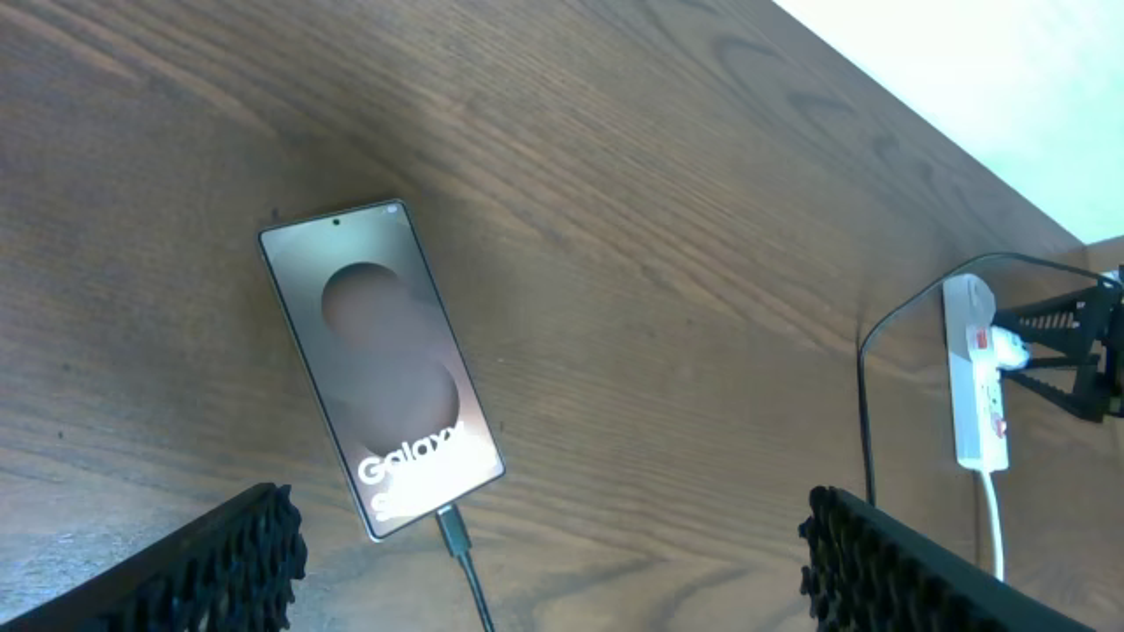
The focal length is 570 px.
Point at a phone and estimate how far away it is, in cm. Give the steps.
Position in the image: (345, 257)
Opposite edges: (329, 216), (439, 507)
Size in pixels = sqrt((439 - 329)^2 + (507 - 216)^2) = 311 px
Actual size ≈ 15.8 cm
Depth = focal length * actual size / size in pixels = 570 * 15.8 / 311 = 29.0 cm
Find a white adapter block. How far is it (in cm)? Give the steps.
Position in the image: (970, 299)
Opposite edges: (972, 275), (989, 471)
Size in pixels = sqrt((989 - 972)^2 + (471 - 275)^2) = 197 px
Actual size ≈ 20.7 cm
Depth = focal length * actual size / size in pixels = 570 * 20.7 / 197 = 59.9 cm
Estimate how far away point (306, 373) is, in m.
0.279
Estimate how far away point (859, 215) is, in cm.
57.5
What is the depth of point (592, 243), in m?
0.388
